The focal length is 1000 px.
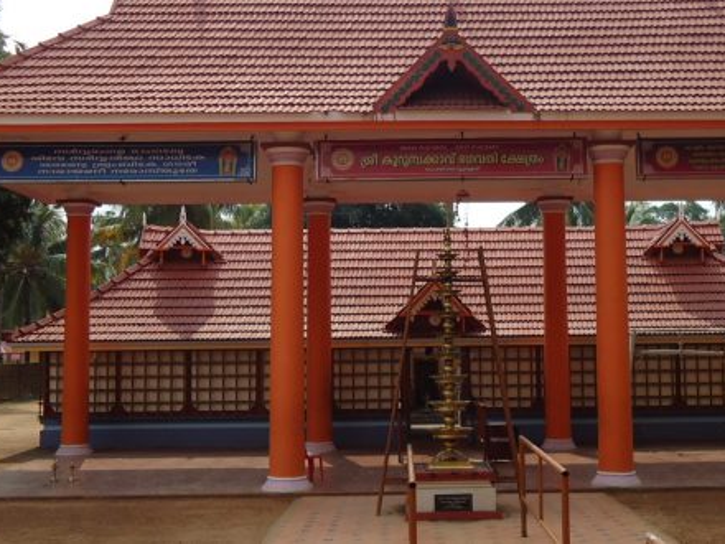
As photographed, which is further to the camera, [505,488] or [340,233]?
[340,233]

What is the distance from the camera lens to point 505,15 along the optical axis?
13870mm

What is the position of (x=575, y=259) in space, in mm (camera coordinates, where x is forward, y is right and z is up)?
(18647, 4049, 234)

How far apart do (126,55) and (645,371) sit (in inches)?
391

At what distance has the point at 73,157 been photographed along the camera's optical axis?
12052 millimetres

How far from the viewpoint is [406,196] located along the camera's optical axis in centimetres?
1489

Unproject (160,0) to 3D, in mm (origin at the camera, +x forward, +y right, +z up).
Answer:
(14192, -2807, 3791)

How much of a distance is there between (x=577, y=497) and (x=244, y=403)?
26.0ft

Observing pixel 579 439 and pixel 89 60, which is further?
pixel 579 439

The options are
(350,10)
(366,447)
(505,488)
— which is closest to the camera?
(505,488)

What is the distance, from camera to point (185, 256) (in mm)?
18845

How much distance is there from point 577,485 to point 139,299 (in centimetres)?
948

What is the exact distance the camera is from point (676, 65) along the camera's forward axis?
12268mm

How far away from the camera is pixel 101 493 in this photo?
38.6 ft

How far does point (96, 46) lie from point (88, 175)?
6.99 feet

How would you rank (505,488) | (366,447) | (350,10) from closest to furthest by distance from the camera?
(505,488)
(350,10)
(366,447)

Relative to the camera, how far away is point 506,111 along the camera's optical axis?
10.8m

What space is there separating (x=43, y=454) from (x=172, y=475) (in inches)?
161

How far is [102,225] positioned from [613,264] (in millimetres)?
34724

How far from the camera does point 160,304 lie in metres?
17.9

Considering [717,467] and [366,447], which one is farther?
[366,447]

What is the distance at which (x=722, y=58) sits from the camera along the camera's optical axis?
1240 centimetres

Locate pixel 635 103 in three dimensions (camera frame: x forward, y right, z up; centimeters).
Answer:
(1110, 309, 192)
